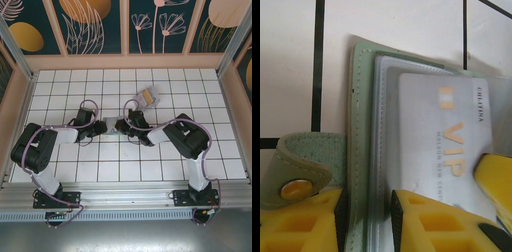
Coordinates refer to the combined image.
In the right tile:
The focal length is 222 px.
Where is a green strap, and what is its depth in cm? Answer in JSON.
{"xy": [297, 168], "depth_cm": 7.9}
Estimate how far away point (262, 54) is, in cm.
8.0
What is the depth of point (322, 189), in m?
0.088
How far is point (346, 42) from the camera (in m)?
0.098
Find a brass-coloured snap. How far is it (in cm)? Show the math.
Location: (295, 189)
Endpoints: (281, 192), (312, 187)
Size in pixels = √((312 - 281)² + (192 - 187)²) = 31 px
True size ≈ 1.1 cm
Distance = focal length · true size / size in pixels = 222 · 1.1 / 31 = 7.9 cm
